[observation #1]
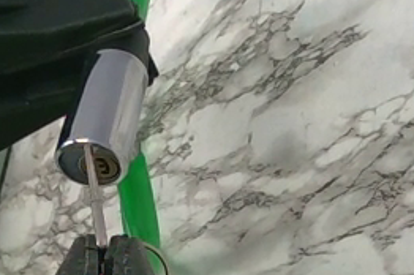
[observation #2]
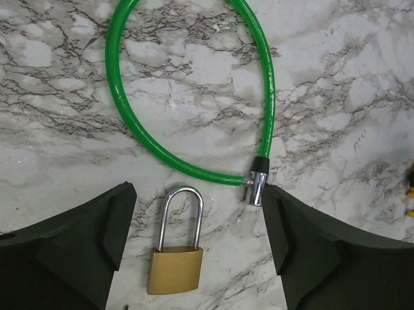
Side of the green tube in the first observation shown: left.
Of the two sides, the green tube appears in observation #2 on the left.
